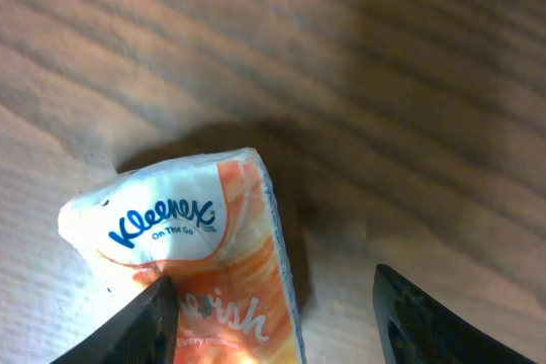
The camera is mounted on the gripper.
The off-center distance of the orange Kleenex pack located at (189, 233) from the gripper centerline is 20 mm left.
